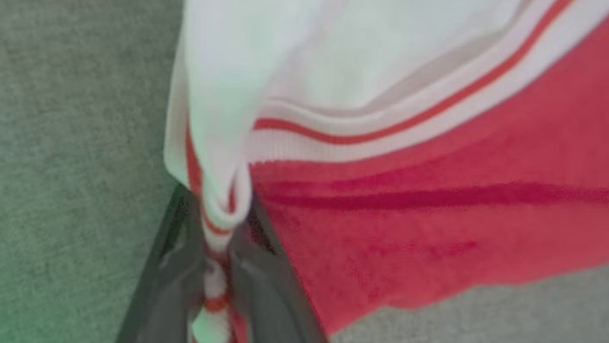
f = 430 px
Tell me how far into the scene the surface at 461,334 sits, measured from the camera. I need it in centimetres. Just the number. 12.9
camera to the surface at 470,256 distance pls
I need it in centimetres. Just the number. 11.4
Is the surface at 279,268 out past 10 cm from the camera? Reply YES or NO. NO.
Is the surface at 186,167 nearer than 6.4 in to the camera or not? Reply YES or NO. YES.
